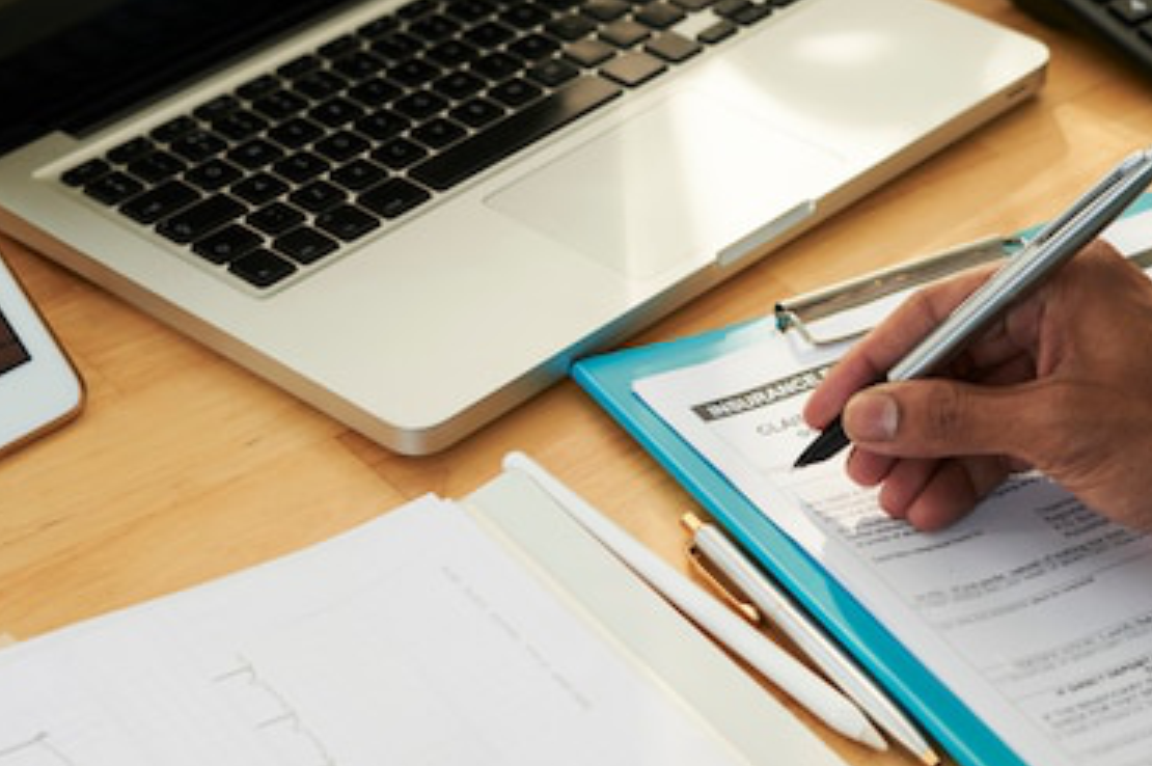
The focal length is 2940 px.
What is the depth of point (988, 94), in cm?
106.0
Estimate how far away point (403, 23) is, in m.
1.067
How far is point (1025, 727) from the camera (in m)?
0.833
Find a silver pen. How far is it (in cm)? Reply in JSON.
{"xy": [1016, 278], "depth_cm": 88.8}
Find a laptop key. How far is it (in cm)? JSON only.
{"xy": [515, 132], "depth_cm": 102.7}
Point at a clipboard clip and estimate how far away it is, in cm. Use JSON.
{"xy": [876, 288], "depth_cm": 97.9}
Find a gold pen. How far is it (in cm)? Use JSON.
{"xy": [798, 633], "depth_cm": 86.3}
